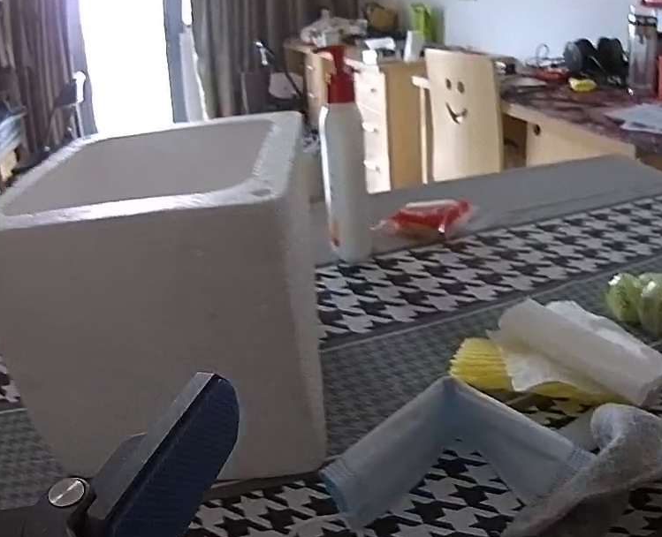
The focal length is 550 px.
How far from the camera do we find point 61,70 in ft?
10.623

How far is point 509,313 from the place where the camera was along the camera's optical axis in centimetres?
33.9

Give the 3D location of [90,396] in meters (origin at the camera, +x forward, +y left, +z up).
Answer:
(0.261, 0.128, -0.067)

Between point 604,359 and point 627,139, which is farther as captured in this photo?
point 627,139

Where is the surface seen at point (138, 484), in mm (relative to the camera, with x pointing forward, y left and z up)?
(81, 33, -35)

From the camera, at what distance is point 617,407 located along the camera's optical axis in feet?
0.716

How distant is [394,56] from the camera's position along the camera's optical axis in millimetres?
1949

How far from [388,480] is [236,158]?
0.227 metres

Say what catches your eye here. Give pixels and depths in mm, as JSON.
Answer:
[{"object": "blue face mask", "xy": [403, 449], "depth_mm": 257}]

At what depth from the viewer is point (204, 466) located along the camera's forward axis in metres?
0.099

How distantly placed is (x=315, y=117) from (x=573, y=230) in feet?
8.674

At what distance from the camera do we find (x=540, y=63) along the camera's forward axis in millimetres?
1581

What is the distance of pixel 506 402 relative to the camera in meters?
0.318

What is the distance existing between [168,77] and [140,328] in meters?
3.864

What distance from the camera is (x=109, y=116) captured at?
365.9 centimetres

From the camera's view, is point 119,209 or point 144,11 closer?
point 119,209

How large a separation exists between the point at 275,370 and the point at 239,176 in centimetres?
16.1
